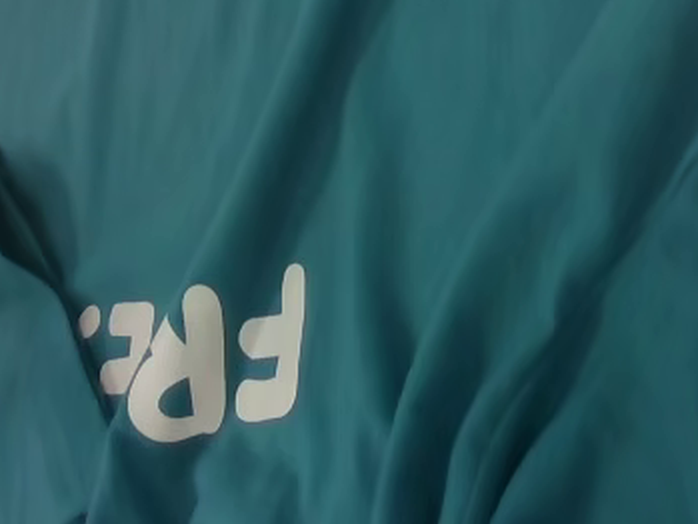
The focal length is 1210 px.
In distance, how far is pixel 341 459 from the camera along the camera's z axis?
337 millimetres

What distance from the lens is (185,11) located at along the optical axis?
1.500ft

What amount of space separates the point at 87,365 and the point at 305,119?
0.152 metres

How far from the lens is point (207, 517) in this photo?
37.9 centimetres

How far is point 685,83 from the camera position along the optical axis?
10.63 inches

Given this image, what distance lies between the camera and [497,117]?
31.9cm

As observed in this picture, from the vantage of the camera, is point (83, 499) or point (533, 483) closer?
point (533, 483)

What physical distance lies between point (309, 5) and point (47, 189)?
18.6cm

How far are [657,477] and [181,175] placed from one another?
0.234m

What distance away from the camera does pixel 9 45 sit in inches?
22.50

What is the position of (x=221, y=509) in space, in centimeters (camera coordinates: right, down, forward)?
(-3.9, 7.6, 37.5)

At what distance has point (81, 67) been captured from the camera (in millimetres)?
513

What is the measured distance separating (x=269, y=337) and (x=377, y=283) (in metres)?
0.048

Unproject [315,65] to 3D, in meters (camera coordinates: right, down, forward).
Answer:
(-0.010, -0.059, 0.369)

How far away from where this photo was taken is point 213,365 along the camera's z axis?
38.5 centimetres

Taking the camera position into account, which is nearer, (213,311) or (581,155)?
(581,155)

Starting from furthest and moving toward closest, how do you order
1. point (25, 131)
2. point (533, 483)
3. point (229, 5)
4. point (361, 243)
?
point (25, 131) → point (229, 5) → point (361, 243) → point (533, 483)

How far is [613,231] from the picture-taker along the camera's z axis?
0.276 meters

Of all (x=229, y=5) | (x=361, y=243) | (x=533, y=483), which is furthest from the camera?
(x=229, y=5)

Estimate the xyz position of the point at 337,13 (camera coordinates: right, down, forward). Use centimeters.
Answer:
(-0.3, -7.5, 36.8)

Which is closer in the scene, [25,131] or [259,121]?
[259,121]

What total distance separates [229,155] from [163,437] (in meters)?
0.097

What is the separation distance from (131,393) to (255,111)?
10.2 centimetres
